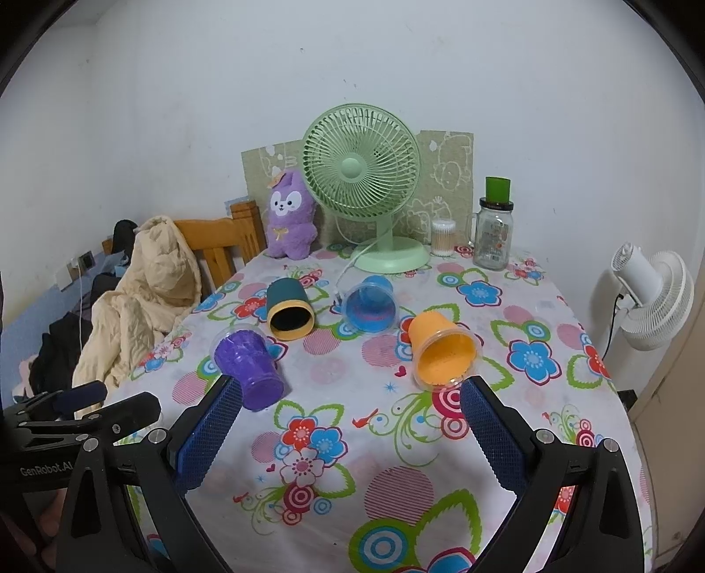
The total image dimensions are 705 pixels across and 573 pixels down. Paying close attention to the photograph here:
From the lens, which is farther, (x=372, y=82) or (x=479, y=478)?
(x=372, y=82)

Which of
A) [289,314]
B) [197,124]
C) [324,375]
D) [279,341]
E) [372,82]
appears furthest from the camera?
[197,124]

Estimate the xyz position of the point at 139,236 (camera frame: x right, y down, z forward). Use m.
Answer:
(-0.657, -0.205, 0.639)

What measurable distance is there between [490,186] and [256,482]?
1.919ft

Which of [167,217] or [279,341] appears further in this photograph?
[167,217]

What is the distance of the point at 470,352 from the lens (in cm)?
27.3

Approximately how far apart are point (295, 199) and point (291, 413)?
492mm

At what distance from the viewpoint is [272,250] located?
2.156 feet

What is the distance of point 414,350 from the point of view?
0.27 meters

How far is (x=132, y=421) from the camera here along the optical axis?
0.329 ft

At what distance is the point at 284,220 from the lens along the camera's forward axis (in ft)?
1.99

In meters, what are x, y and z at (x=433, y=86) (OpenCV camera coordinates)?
(0.188, -0.488, 0.451)

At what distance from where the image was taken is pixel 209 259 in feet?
2.62

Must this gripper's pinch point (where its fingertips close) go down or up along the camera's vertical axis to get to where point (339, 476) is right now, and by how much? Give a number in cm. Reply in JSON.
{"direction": "down", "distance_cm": 12.0}

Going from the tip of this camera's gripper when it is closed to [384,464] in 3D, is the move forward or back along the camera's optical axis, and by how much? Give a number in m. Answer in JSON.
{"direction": "forward", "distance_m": 0.085}

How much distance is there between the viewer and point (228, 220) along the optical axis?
703 millimetres

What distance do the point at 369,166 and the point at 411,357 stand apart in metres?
0.30

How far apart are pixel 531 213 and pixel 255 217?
2.395 ft

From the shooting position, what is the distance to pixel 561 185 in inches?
18.88

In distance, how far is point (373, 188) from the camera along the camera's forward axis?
1.388ft

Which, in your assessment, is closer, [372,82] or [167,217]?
[372,82]

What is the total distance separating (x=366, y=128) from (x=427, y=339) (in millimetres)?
341

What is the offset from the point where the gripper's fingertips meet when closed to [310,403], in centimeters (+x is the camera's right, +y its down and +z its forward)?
(-4.6, 7.6, 15.7)

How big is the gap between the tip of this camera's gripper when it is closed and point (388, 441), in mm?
148

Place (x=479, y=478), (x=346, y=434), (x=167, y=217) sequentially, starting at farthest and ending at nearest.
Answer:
(x=167, y=217) → (x=346, y=434) → (x=479, y=478)

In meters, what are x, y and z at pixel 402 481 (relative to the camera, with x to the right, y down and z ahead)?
(0.046, 0.157, 0.197)

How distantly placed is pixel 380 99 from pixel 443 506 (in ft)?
2.35
